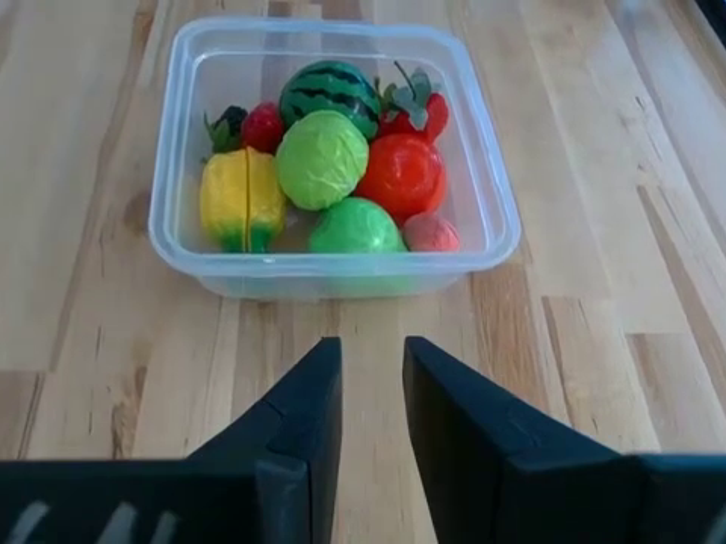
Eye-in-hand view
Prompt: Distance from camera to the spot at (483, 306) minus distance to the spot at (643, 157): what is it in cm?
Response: approx. -9 cm

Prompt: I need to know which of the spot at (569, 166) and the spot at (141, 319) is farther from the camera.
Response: the spot at (569, 166)

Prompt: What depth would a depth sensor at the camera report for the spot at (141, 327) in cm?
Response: approx. 26 cm

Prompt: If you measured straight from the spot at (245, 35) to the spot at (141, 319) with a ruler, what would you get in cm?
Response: approx. 18 cm

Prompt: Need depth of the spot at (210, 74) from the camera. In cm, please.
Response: approx. 30 cm

